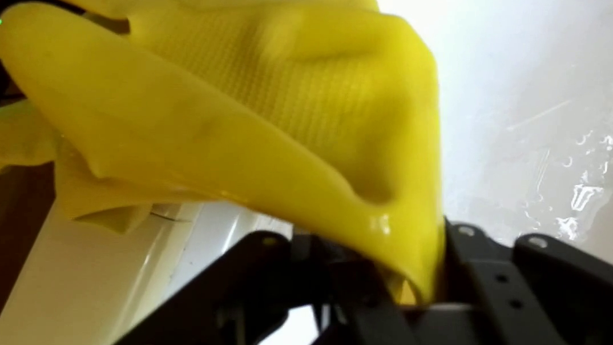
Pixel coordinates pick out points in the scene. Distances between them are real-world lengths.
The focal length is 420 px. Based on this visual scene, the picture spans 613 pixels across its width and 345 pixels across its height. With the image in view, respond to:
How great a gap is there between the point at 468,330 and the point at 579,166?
0.326 m

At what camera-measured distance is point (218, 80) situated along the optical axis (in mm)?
144

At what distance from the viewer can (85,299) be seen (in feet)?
0.566

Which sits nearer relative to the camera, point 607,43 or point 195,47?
point 195,47

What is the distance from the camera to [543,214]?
0.349 m

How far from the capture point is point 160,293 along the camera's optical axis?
0.627ft

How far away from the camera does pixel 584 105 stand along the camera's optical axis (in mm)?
358

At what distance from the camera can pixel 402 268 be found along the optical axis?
112mm

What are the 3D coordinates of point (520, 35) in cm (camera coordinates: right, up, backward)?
(18.3, 11.8, -36.4)

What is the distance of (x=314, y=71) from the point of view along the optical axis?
140 millimetres

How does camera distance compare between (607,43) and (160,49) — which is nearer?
(160,49)

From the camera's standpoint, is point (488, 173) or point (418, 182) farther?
point (488, 173)

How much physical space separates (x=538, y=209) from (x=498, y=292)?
0.296 m

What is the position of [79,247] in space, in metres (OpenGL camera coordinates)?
(-0.096, -0.031, -0.174)

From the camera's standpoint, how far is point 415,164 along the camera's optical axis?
0.128m

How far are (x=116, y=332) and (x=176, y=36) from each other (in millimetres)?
122

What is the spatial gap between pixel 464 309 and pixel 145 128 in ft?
0.327
